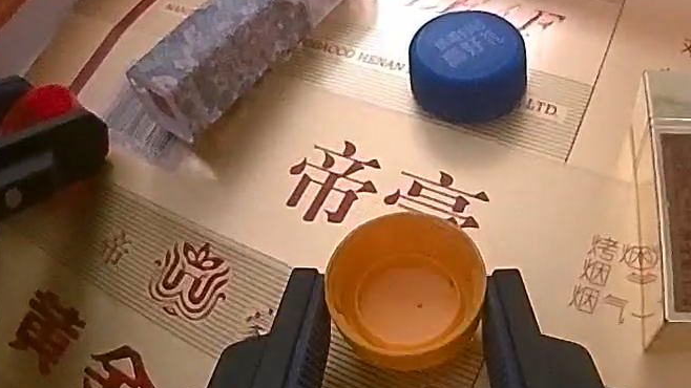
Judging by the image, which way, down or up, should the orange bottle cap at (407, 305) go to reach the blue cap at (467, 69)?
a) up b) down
a

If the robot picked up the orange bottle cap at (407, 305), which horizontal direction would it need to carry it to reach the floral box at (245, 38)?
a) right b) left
b

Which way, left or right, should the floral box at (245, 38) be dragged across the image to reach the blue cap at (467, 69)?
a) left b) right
b

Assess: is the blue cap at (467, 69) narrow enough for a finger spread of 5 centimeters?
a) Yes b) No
a

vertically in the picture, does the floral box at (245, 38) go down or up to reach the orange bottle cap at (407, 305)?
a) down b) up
a

